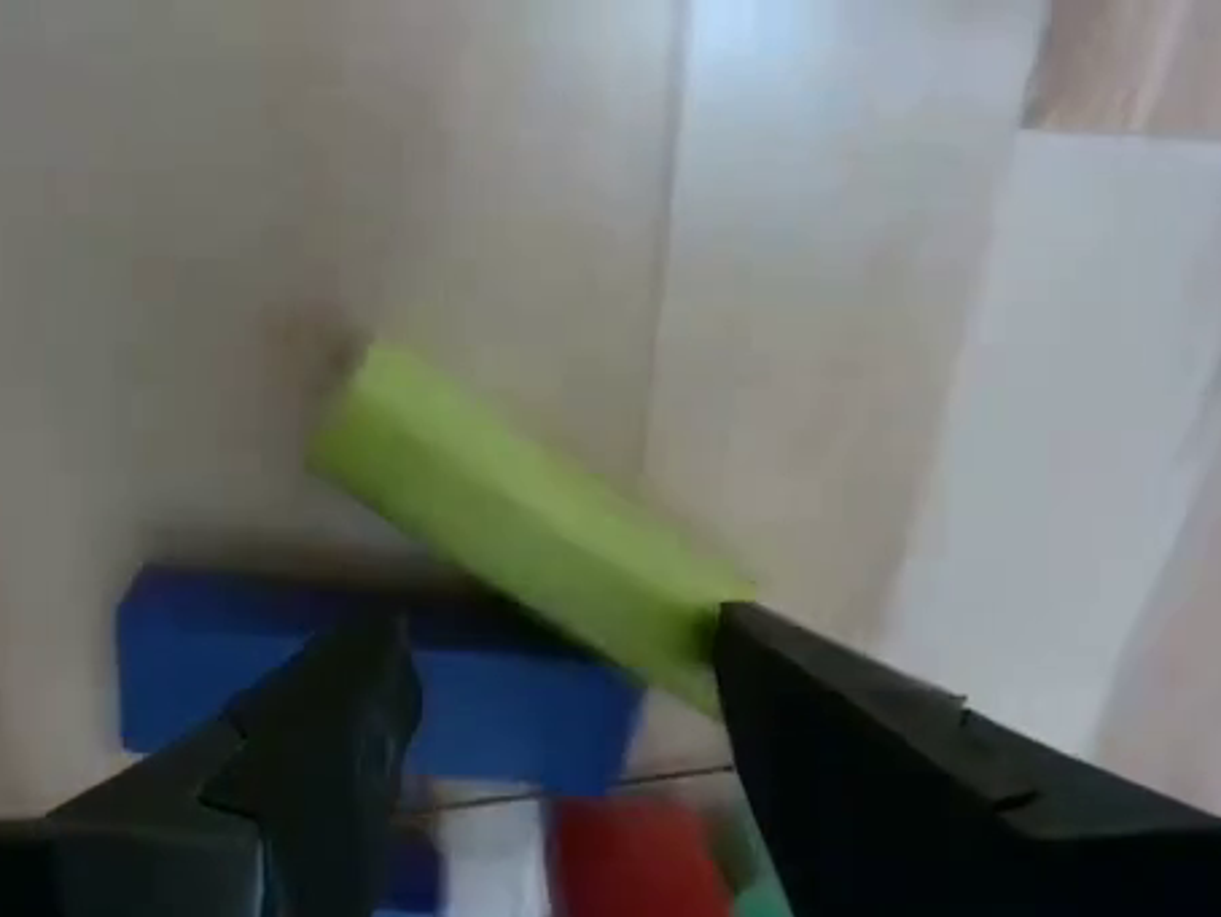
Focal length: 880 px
real length of the yellow-green bar block near (517, 539) (mm)? No need to be exact. ~56 mm
How far from the camera would you say the red block near (638, 875) is (mm)? No need to be exact. ~137 mm
Which is farther from the spot the photo was taken from, the blue bar block near (520, 713) or the yellow-green bar block near (517, 539)? the blue bar block
The yellow-green bar block near (517, 539) — how wide is it in reality (mm)? No need to be exact. ~18 mm
How much distance lies between the yellow-green bar block near (517, 539) and the red block near (638, 875), point to point (mm)? No need to be exact. ~67 mm
